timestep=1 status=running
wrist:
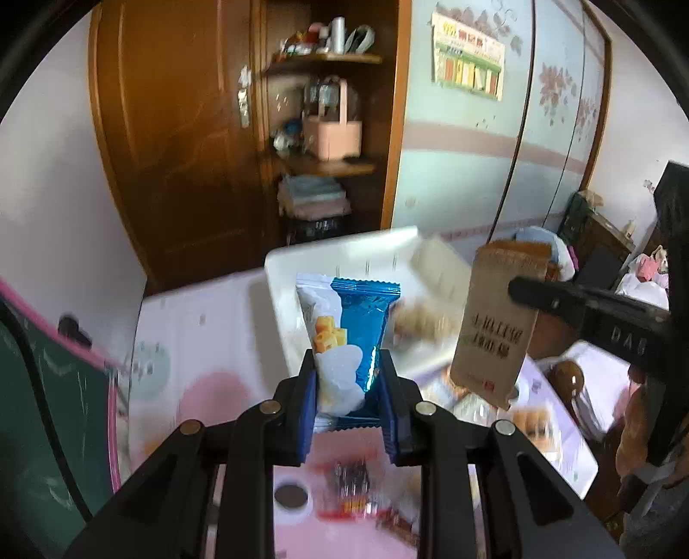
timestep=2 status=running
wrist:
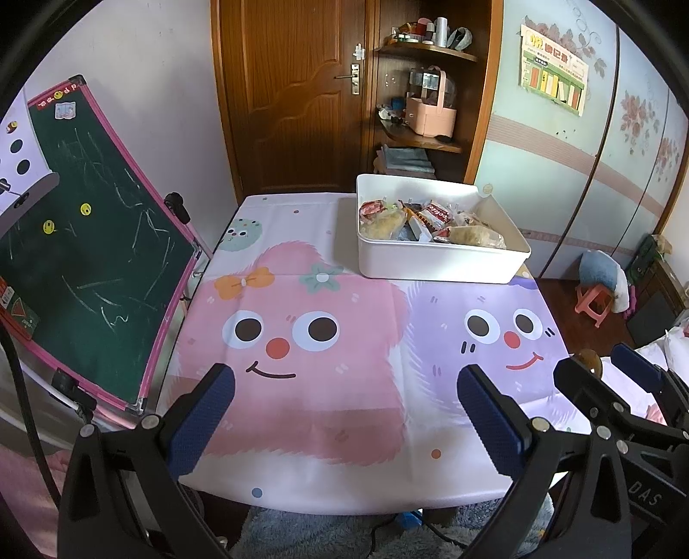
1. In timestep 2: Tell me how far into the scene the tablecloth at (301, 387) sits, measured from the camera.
approximately 324 millimeters
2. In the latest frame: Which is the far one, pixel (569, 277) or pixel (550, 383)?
pixel (569, 277)
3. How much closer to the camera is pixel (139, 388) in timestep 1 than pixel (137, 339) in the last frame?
129 millimeters
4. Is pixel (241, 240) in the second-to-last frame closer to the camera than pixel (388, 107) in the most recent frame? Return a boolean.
false
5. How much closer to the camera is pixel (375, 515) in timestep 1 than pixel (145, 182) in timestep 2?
288 millimeters
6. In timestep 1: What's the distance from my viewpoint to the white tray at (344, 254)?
approximately 468 millimeters
